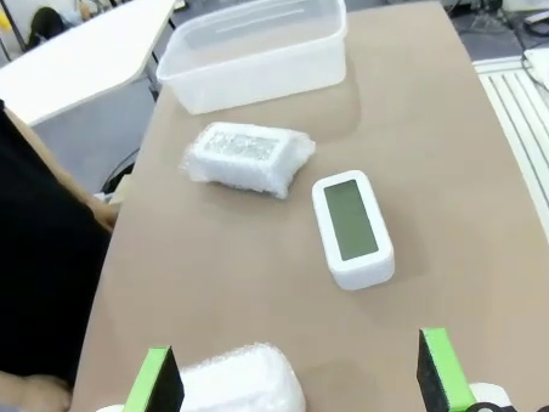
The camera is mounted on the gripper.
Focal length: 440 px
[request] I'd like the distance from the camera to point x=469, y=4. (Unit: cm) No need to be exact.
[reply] 223
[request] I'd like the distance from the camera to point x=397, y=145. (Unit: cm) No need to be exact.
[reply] 60
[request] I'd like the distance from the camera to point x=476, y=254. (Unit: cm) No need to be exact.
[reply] 46
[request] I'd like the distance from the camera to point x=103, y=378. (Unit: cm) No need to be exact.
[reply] 50
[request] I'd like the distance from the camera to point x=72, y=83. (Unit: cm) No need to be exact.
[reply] 109
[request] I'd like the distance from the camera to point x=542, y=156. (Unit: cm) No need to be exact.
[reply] 66
